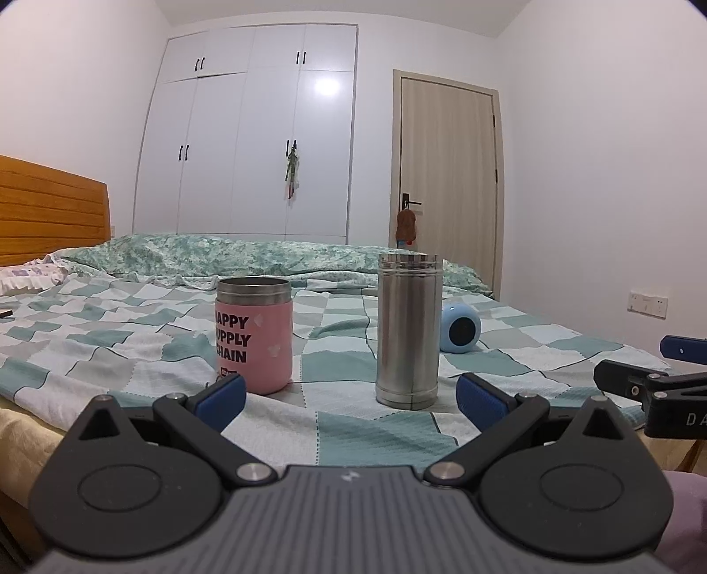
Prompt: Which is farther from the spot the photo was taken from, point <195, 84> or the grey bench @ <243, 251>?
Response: No grey bench in view, so I can't say.

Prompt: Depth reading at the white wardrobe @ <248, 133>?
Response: That's 2.19 m.

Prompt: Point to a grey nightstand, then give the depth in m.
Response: The camera can't see the grey nightstand from here.

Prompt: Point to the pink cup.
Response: <254, 336>

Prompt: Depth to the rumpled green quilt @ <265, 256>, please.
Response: About 1.19 m.

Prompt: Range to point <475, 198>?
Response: The camera is 2.38 m from point <475, 198>.

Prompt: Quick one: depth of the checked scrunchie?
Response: There isn't a checked scrunchie in this view.

